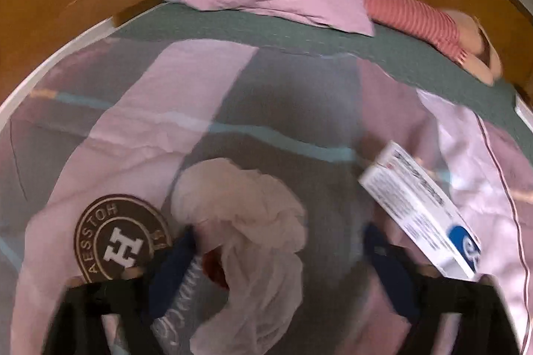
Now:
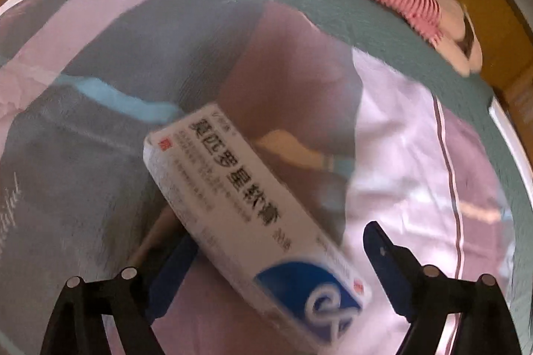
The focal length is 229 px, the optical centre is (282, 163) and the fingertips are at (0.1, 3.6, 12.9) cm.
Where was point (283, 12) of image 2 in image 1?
[367, 66]
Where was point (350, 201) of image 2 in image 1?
[454, 197]
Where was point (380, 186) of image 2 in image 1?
[465, 186]
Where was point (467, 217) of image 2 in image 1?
[517, 200]
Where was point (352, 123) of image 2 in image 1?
[439, 147]
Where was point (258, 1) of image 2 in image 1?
[348, 58]
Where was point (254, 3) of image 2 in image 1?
[347, 60]
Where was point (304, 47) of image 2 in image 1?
[393, 96]
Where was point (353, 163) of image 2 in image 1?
[449, 173]
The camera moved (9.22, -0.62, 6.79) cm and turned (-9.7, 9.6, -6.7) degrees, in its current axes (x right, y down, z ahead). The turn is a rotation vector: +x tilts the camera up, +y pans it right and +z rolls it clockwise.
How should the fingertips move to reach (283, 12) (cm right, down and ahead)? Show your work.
Match in image 1: (367, 66)
Lens distortion: too large to triangulate
Depth ≈ 22.1 cm
Right of the camera ≈ 0.1 cm
Down from the camera ≈ -17.4 cm
Offset = (right, down, depth) - fingertips = (0.1, -17.4, 22.1) - (0.1, 3.6, 12.9) = (0.0, -21.0, 9.2) cm
Would the fingertips close on that exact spot? no
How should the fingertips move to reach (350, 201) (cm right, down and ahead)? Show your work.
Match in image 1: (454, 197)
Lens distortion: too large to triangulate
Depth ≈ 14.0 cm
Right of the camera ≈ 4.3 cm
Down from the camera ≈ 2.4 cm
Offset = (right, down, depth) - fingertips = (4.3, 2.4, 14.0) - (0.1, 3.6, 12.9) = (4.2, -1.2, 1.1) cm
Would the fingertips close on that exact spot? maybe
